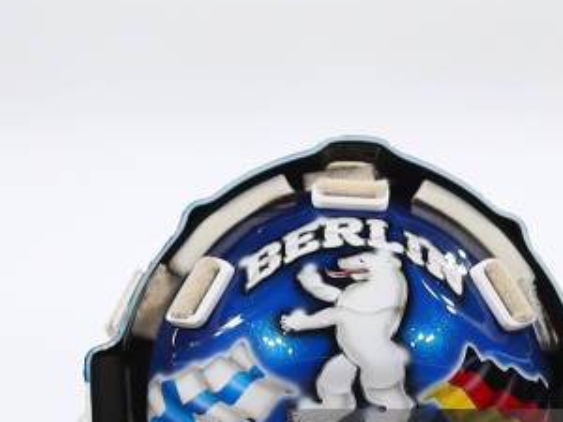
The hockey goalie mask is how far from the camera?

91.1 cm.

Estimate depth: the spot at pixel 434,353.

91.4 cm.

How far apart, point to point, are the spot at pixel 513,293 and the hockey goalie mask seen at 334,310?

8.7 cm.

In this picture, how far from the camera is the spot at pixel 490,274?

92.0 cm.

